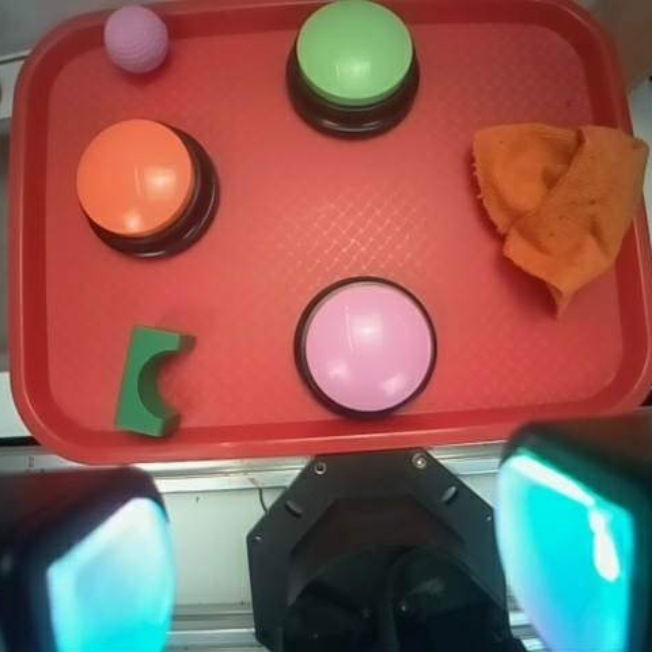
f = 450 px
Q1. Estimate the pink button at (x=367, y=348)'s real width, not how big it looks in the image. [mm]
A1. Approximately 82 mm.

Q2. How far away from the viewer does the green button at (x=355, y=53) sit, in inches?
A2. Approximately 10.4 in.

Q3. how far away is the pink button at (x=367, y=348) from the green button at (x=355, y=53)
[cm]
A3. Approximately 17.8 cm.

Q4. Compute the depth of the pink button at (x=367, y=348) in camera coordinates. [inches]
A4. Approximately 10.0 in.

